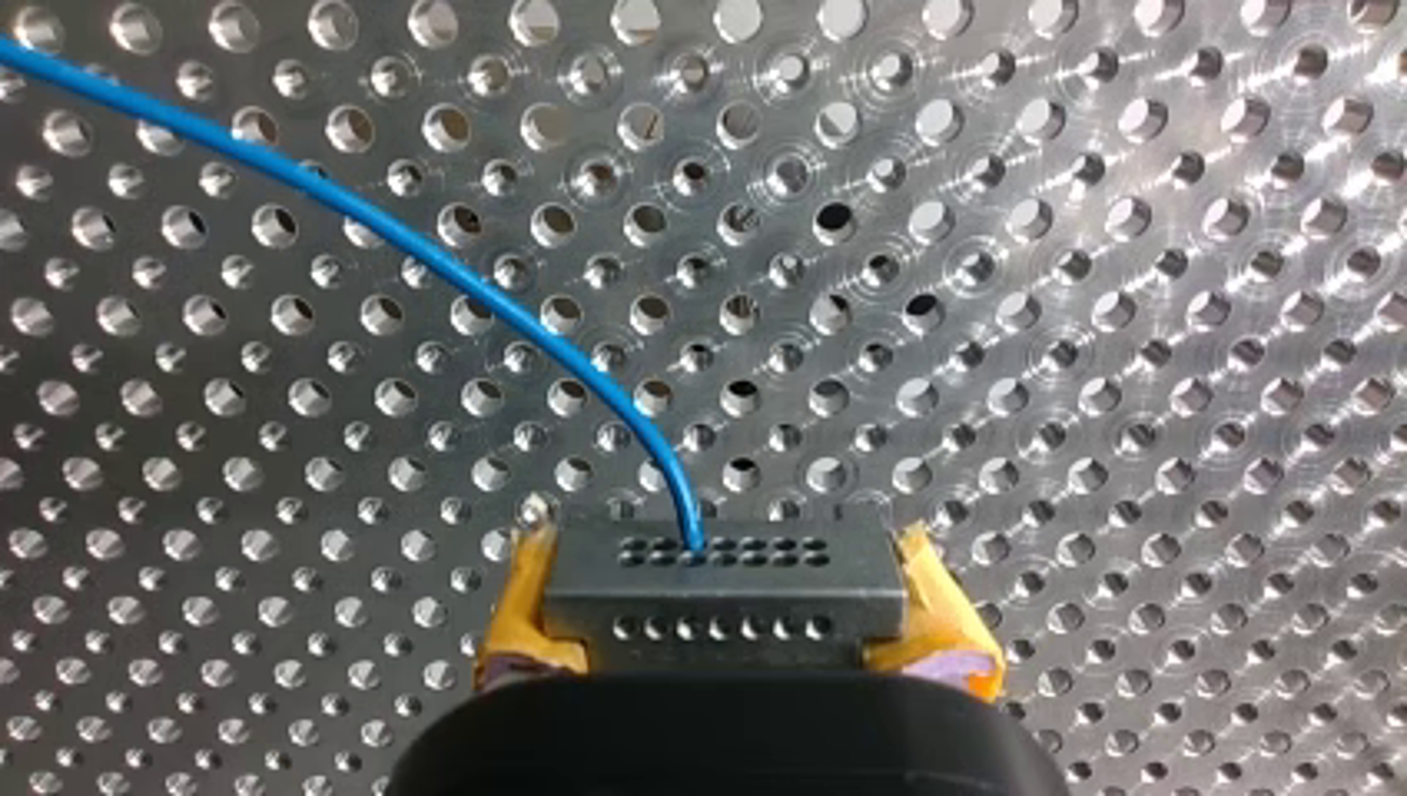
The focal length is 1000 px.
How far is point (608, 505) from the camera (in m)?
0.242
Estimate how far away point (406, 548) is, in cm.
25.1
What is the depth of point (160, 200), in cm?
21.4
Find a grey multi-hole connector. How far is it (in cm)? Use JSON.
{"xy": [774, 601], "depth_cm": 11.3}
